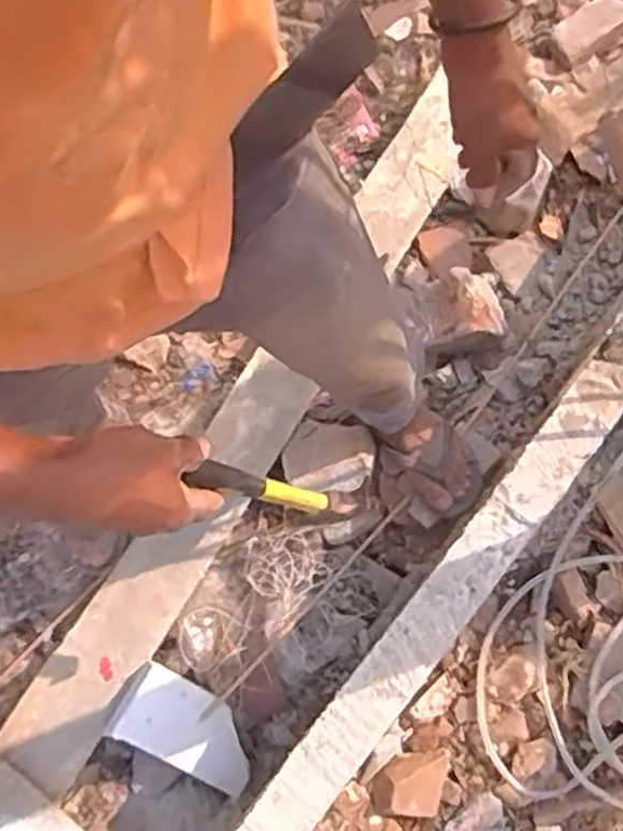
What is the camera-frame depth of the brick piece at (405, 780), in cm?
96.8
